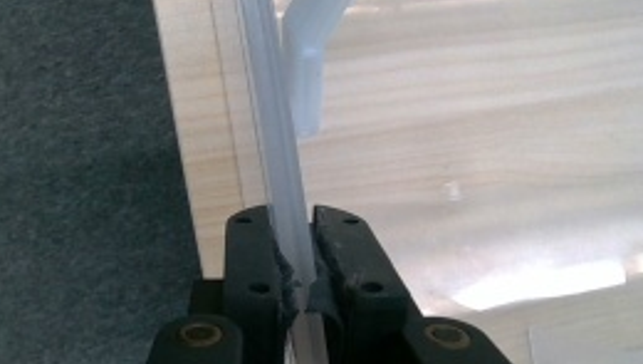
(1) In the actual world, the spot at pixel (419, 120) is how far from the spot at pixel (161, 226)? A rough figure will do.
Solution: It's about 0.62 m.
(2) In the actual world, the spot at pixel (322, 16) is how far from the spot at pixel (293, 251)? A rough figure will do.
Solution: It's about 0.12 m.
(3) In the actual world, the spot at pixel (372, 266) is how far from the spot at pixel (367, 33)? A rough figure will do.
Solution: It's about 0.13 m.
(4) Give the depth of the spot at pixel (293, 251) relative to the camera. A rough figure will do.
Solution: The depth is 0.09 m.
